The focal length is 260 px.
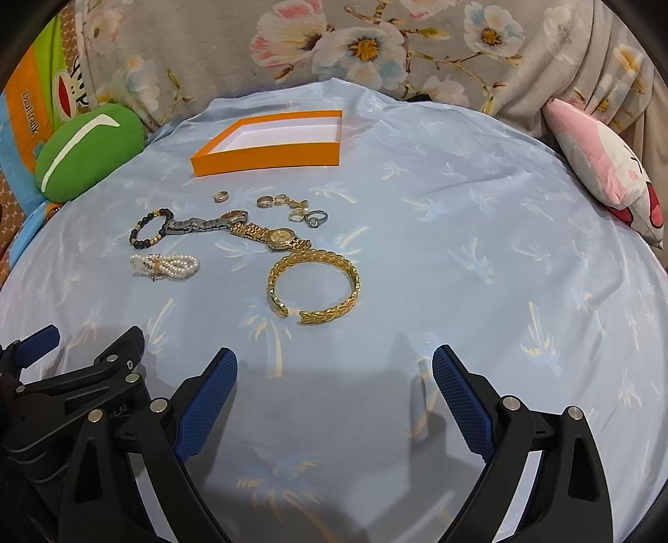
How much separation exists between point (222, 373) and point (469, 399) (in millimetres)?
96

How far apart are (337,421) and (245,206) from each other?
0.710 ft

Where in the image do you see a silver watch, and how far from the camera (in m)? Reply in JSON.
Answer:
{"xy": [209, 224], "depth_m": 0.220}

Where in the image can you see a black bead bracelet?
[150,230]

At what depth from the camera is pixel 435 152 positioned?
0.355 m

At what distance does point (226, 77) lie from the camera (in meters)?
0.443

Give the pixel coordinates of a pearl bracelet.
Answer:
(165, 265)

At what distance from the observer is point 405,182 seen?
0.274m

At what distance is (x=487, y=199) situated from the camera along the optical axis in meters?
0.254

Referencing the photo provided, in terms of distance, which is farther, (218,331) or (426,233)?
(426,233)

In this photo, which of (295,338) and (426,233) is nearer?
(295,338)

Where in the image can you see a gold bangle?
(315, 286)

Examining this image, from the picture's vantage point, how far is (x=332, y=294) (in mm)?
166

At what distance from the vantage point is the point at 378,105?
0.431m

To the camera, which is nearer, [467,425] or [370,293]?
[467,425]

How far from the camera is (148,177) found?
0.337 meters

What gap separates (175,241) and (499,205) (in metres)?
0.350

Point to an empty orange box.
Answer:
(272, 142)

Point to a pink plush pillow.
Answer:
(606, 171)

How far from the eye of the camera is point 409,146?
363 mm

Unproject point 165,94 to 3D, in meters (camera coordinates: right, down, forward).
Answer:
(-0.450, -0.494, 0.436)

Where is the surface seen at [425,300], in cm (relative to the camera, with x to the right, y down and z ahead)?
(5.9, 1.2, 16.1)

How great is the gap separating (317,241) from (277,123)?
37.1cm
